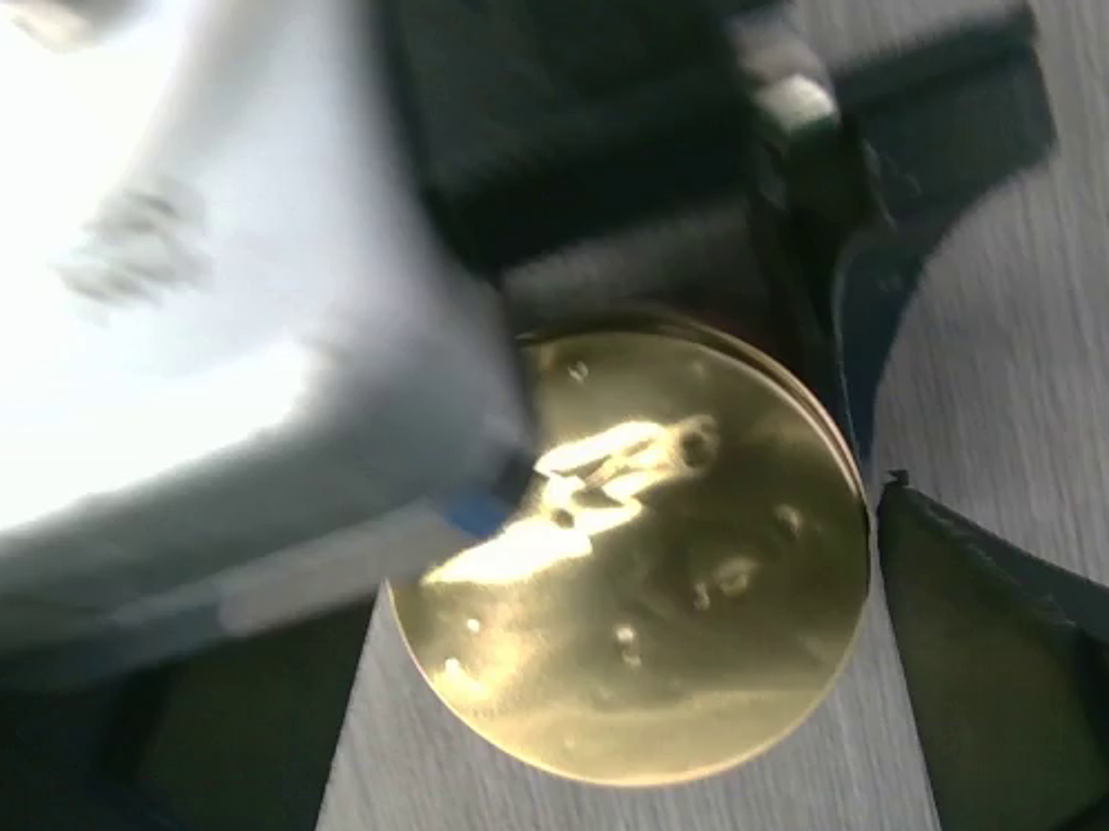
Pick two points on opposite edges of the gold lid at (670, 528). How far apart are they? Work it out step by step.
Actual size ≈ 8.1 cm
Endpoints: (539, 767), (765, 358)
Apparent size = sqrt((765 - 539)^2 + (767 - 358)^2) = 467 px
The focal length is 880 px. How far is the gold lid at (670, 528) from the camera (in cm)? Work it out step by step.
Distance from the camera = focal length * actual size / apparent size = 880 * 8.1 / 467 = 15.3 cm
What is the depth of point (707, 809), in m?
0.224
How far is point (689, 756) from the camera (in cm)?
14.9
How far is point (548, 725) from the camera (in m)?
0.150
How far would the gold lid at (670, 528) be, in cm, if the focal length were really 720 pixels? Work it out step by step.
Distance from the camera = focal length * actual size / apparent size = 720 * 8.1 / 467 = 12.5 cm
